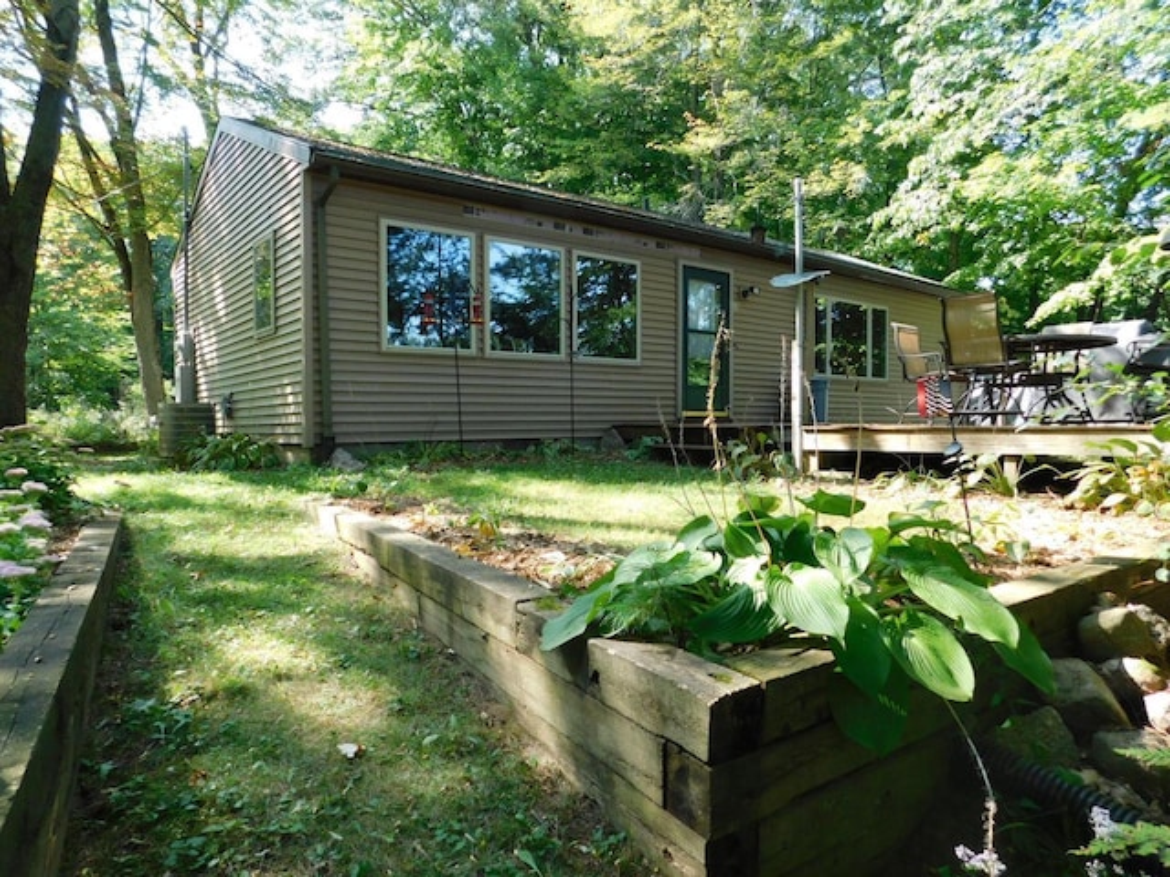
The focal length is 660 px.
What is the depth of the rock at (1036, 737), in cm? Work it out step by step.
Edge pixels: (996, 727), (1079, 765)
Actual size ≈ 23.0 cm
Size in pixels = √((1079 - 996)² + (765 - 727)²) = 91 px
Distance = focal length · actual size / size in pixels = 660 · 23.0 / 91 = 166.8 cm
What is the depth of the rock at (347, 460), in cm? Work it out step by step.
Edge pixels: (330, 455), (363, 470)
Actual size ≈ 34.8 cm
Size in pixels = √((363 - 330)² + (470 - 455)²) = 36 px
Distance = focal length · actual size / size in pixels = 660 · 34.8 / 36 = 638.0 cm
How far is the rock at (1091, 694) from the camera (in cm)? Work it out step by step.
Edge pixels: (1056, 658), (1104, 730)
Actual size ≈ 23.4 cm
Size in pixels = √((1104 - 1056)² + (730 - 658)²) = 87 px
Distance = focal length · actual size / size in pixels = 660 · 23.4 / 87 = 177.5 cm
